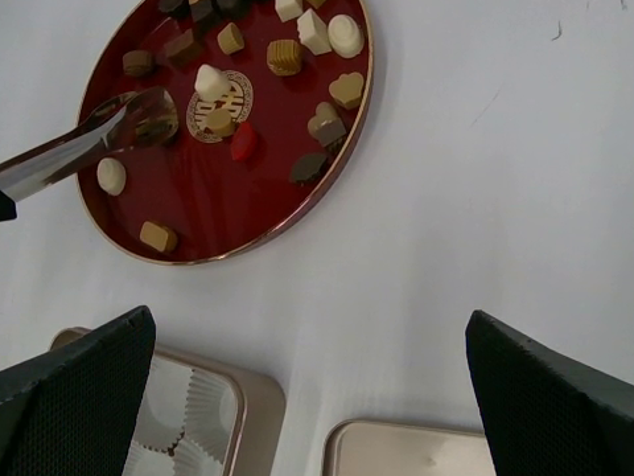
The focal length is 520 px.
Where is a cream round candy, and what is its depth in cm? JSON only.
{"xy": [344, 32], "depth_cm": 40.9}
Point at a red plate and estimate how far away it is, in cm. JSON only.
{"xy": [226, 206], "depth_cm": 43.0}
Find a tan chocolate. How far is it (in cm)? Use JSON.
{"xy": [231, 41], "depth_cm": 45.5}
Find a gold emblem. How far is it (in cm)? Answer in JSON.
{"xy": [238, 101], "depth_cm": 45.2}
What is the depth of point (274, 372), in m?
0.38
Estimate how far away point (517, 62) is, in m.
0.36
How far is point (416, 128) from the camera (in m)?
0.38
